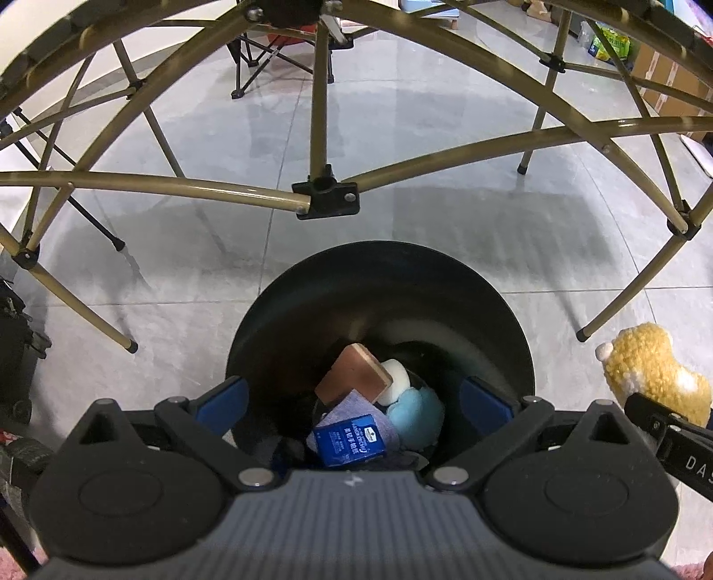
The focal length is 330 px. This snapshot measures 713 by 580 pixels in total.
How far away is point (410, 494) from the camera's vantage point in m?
0.055

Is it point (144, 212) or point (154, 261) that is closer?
point (154, 261)

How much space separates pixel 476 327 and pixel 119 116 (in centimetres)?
32.4

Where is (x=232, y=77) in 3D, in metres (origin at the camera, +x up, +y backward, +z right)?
(0.874, -1.036, -0.487)

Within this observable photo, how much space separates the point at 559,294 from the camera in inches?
21.24

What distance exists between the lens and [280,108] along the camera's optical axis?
86.1 cm

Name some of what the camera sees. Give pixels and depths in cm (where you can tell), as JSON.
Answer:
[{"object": "blue packet", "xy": [350, 442], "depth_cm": 36.3}, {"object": "black round bin", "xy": [285, 304], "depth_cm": 27.5}, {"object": "folding chair", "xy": [268, 54]}, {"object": "white puck", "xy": [397, 375], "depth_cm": 42.8}, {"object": "brown block", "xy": [352, 373], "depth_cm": 41.3}]

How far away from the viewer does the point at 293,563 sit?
38 millimetres

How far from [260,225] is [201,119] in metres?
0.584

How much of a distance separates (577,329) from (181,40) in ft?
7.107

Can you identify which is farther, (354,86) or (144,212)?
(354,86)

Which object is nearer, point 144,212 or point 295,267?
point 295,267

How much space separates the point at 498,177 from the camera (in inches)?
26.95

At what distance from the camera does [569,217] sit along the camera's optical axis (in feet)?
2.052

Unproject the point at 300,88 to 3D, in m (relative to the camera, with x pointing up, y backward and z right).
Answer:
(0.688, -0.924, -0.181)

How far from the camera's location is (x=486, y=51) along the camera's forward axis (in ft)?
0.422

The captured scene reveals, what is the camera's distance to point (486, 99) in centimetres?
86.8

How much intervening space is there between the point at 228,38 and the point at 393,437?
43.2 cm
